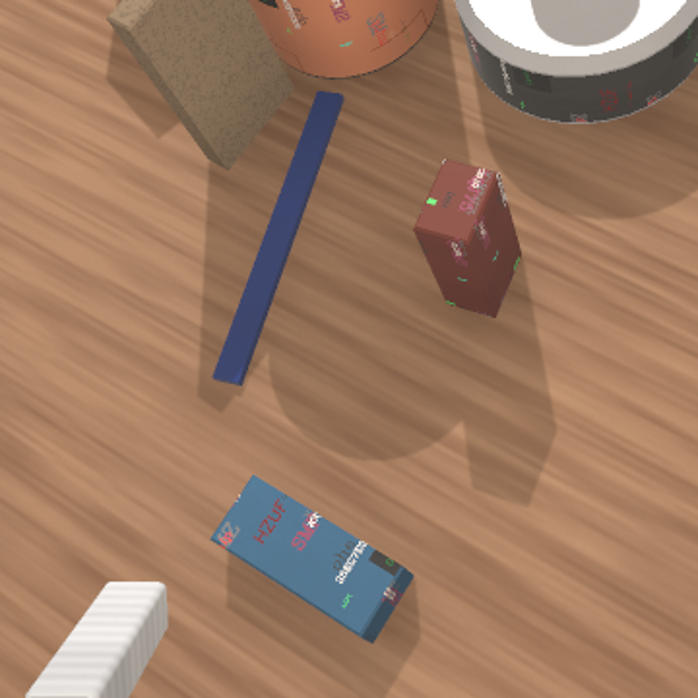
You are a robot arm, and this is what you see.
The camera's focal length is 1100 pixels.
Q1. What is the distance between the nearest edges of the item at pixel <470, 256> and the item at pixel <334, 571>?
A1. approximately 7.8 centimeters

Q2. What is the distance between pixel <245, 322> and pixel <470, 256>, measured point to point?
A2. approximately 9.1 centimeters

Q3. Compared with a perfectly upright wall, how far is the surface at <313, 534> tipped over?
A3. approximately 90 deg

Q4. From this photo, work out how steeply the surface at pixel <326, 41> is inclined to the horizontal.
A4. approximately 90 deg

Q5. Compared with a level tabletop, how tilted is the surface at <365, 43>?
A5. approximately 90 deg

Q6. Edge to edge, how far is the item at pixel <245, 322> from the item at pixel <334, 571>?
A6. approximately 3.6 centimeters

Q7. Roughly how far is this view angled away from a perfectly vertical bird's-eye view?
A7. approximately 27 deg

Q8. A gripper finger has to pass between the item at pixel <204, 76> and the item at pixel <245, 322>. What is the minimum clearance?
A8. approximately 1.0 centimeters

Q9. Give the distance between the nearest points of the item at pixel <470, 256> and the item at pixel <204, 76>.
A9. approximately 9.2 centimeters

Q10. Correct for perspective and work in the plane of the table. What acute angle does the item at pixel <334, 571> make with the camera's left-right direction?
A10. approximately 34 deg

